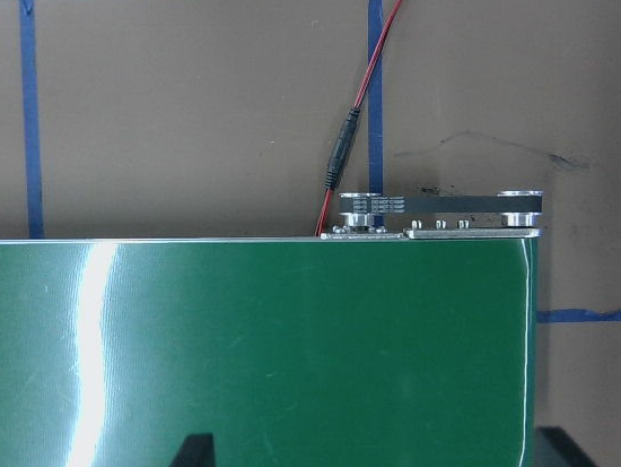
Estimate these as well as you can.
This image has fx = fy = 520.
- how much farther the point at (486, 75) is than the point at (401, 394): 5.5 cm
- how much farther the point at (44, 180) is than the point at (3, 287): 6.0 cm
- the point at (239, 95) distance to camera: 37.4 cm
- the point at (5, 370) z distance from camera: 32.0 cm
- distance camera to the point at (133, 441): 32.1 cm
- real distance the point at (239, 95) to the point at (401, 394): 23.0 cm
